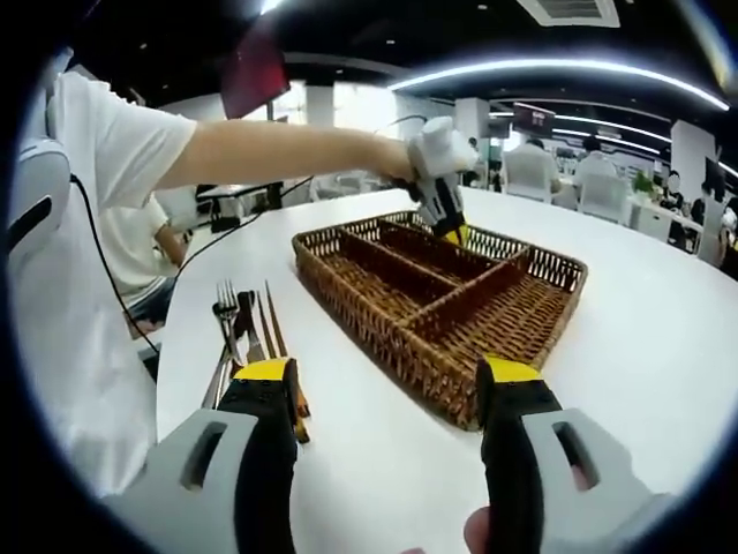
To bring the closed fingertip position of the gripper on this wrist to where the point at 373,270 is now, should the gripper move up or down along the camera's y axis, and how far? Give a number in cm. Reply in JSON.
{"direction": "up", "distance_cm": 4.0}

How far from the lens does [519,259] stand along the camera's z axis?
285mm

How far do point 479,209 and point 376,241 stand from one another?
42.5cm

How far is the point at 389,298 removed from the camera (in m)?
0.281

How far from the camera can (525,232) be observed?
0.494 metres

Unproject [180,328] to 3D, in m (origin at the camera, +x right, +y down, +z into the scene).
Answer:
(-0.258, 0.088, 0.223)

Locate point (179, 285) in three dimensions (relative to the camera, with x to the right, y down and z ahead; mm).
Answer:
(-367, 47, 327)

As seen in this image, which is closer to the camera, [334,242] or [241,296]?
[241,296]

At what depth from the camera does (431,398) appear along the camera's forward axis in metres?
0.153

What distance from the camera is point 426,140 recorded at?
0.889 ft

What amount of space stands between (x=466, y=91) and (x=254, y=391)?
5.954 m

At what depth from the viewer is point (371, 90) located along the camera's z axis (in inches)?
161.16

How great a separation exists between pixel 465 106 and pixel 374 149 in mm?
5814

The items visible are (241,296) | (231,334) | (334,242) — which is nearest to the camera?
(231,334)

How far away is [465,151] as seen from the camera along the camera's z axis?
0.268 metres

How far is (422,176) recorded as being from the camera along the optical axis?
0.312 meters

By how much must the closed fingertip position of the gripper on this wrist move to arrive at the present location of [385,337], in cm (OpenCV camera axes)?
(-0.8, 0.6, 5.8)

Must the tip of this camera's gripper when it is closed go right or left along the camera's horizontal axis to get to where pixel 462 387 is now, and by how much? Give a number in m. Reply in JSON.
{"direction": "right", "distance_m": 0.037}

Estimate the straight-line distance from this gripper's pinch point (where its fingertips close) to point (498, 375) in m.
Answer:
0.057

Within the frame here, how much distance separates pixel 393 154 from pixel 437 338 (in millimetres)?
242

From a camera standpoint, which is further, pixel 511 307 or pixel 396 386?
pixel 511 307

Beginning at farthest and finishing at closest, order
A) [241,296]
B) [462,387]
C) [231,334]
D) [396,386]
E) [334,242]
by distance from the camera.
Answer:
[334,242]
[241,296]
[231,334]
[396,386]
[462,387]

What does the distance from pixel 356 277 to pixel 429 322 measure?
0.152 metres

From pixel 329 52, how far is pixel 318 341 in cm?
412.8

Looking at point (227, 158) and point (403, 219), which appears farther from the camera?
point (403, 219)

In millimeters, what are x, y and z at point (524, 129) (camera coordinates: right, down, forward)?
(1814, -1658, 2405)

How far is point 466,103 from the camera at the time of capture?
14.961 ft
